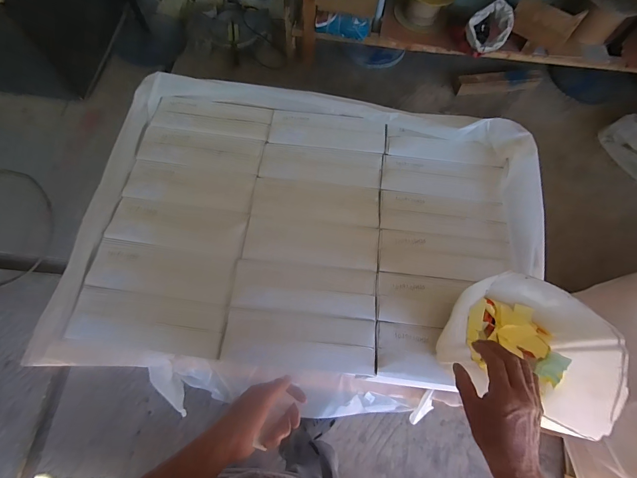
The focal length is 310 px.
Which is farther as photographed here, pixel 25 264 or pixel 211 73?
pixel 211 73

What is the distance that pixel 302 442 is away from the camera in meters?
1.162

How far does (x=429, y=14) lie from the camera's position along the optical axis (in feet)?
6.025

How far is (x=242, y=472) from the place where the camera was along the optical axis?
46.6 cm

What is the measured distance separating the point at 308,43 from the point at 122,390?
200.7 centimetres

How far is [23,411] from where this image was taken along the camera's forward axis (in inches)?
50.84

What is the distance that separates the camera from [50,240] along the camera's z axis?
5.223 ft

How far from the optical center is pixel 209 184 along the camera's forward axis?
0.781 m

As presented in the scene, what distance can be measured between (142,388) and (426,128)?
1.484 m

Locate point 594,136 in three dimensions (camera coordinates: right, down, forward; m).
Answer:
(1.743, -0.647, 1.986)

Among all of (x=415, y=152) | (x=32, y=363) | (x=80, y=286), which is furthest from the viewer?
(x=415, y=152)

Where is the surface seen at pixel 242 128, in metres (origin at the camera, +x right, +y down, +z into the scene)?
(-0.206, -0.299, 0.853)

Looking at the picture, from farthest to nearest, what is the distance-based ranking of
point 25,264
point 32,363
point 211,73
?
1. point 211,73
2. point 25,264
3. point 32,363

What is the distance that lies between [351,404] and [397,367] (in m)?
0.671

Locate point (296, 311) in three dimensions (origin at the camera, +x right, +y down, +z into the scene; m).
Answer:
(-0.050, 0.164, 0.709)

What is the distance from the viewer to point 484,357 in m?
0.406

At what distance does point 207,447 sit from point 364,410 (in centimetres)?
93.1

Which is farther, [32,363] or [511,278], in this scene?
[32,363]

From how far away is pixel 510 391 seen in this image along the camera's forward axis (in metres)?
0.369

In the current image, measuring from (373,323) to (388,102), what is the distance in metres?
1.721

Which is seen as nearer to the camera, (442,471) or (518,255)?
(518,255)

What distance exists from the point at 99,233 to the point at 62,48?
1570mm

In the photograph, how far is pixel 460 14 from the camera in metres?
1.816
